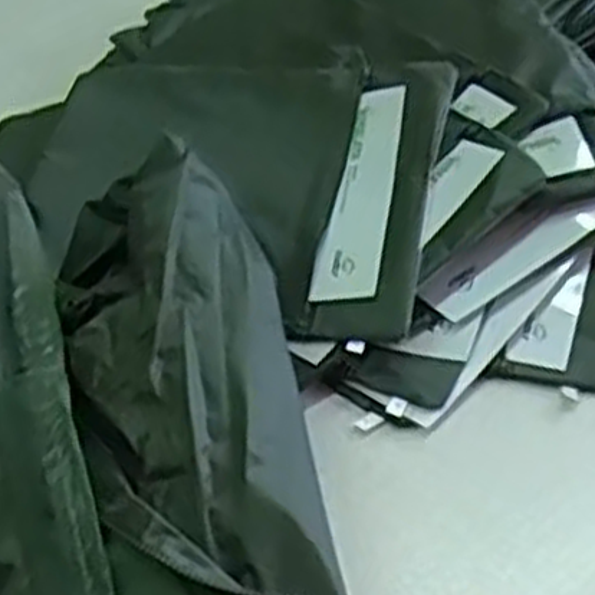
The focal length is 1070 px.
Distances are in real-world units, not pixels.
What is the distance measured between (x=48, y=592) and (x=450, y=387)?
0.288 meters

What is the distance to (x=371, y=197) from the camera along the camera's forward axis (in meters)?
0.761

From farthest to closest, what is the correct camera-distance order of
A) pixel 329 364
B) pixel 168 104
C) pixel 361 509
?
pixel 168 104, pixel 329 364, pixel 361 509

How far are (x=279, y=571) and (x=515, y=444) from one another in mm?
197

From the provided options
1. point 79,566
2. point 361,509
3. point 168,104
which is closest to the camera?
point 79,566

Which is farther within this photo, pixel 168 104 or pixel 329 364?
pixel 168 104

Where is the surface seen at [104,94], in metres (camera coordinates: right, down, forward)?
(-0.161, -0.168, 0.894)

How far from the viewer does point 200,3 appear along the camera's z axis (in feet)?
3.079

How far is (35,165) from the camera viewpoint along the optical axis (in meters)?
0.854

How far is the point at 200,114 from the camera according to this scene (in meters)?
0.844

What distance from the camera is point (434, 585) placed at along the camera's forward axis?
586 millimetres

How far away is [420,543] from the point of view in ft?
1.981

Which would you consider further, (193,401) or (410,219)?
(410,219)

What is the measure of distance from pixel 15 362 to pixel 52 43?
20.29 inches

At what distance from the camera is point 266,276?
0.663m

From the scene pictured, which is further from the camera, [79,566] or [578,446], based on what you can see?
[578,446]

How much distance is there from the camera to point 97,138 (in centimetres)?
85.3

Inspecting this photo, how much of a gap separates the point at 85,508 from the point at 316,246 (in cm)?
27.4

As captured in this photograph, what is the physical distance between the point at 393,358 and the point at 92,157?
302 mm

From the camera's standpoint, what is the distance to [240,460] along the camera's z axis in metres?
0.566

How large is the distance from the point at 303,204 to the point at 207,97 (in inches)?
5.88

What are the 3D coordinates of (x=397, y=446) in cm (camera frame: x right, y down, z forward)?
(6.2, 9.3, 65.7)

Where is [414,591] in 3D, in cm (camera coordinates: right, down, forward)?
(6.5, 16.3, 58.2)
